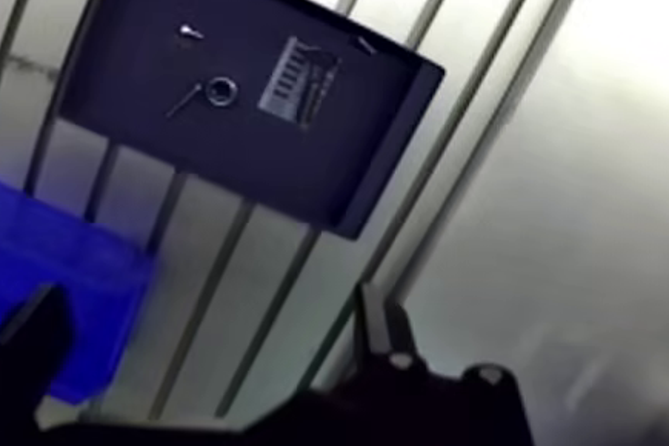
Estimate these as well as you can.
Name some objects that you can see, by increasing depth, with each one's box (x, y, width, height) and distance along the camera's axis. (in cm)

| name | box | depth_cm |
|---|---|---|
| metal ring | [205, 77, 33, 31] | 36.1 |
| small metal plate | [258, 37, 82, 91] | 36.2 |

